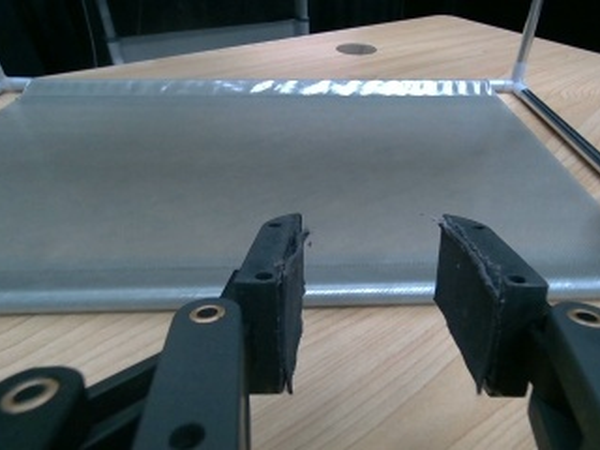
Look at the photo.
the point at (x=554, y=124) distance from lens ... 31.5cm.
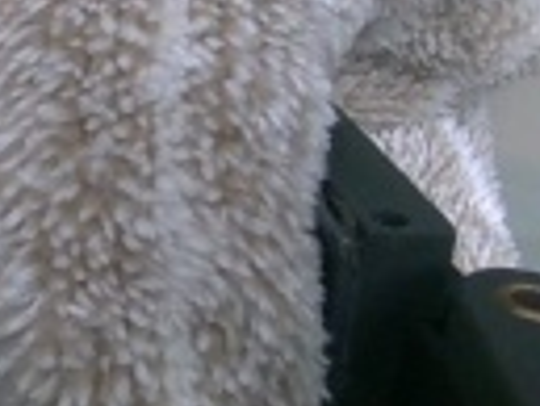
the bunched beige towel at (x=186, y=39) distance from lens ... 7.4cm.
